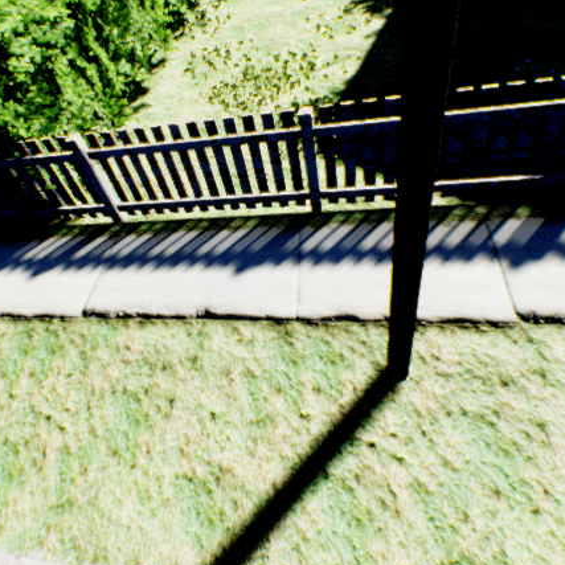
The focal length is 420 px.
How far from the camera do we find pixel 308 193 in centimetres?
457

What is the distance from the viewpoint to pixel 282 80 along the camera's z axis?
6.86 metres

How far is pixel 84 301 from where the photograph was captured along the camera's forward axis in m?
4.38

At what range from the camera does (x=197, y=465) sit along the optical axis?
3.27m

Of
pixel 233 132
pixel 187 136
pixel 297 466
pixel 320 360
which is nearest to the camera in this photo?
pixel 297 466

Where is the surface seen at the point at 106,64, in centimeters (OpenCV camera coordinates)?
(-270, -335, 586)

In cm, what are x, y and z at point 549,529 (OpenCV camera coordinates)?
(152, 140, 285)

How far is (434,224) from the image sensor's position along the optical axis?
437 centimetres

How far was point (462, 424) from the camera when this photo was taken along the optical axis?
10.6ft

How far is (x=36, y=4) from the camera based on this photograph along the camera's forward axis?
4.54 metres

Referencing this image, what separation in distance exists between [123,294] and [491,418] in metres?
3.40

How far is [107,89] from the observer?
18.7 ft

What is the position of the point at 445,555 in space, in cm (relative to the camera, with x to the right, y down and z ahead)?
(92, 157, 282)

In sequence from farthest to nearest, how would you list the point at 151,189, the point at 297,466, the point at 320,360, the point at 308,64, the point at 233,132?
the point at 308,64, the point at 151,189, the point at 233,132, the point at 320,360, the point at 297,466

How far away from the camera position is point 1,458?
3.47 metres

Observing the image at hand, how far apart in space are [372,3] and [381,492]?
8912mm

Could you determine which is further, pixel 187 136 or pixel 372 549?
pixel 187 136

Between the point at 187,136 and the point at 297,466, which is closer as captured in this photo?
the point at 297,466

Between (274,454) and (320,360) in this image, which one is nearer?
(274,454)

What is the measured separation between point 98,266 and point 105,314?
72 cm

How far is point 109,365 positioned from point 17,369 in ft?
3.16

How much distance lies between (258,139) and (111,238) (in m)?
2.21

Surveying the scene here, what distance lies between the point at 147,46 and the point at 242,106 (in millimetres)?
2322
